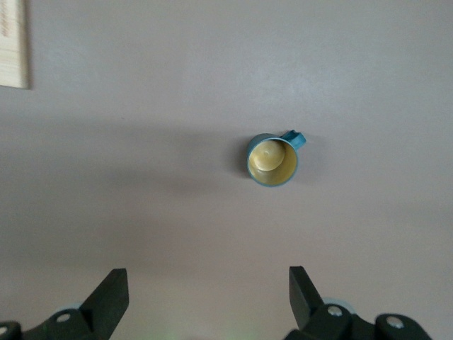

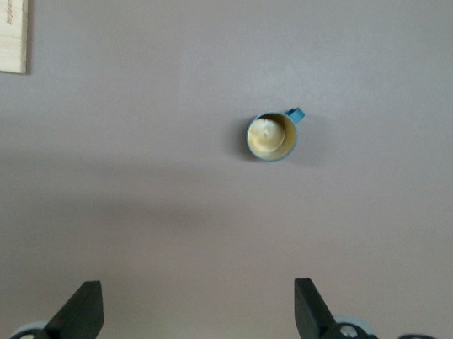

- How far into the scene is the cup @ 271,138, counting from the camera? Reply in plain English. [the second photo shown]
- It's roughly 62 cm from the lens.
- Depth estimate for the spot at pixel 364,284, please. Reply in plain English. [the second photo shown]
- 66 cm from the camera.
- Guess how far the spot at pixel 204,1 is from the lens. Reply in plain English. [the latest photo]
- Looks like 58 cm.
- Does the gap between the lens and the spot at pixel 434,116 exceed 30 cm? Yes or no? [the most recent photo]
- yes
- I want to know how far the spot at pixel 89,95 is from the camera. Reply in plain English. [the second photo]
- Maybe 62 cm.
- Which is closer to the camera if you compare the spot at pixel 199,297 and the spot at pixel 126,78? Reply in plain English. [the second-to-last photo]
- I'd say the spot at pixel 126,78.
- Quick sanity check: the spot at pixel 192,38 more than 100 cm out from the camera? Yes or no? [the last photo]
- no
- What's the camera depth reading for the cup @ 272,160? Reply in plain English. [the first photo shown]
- The camera is 53 cm from the cup @ 272,160.
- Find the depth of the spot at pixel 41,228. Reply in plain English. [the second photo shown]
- Around 66 cm.
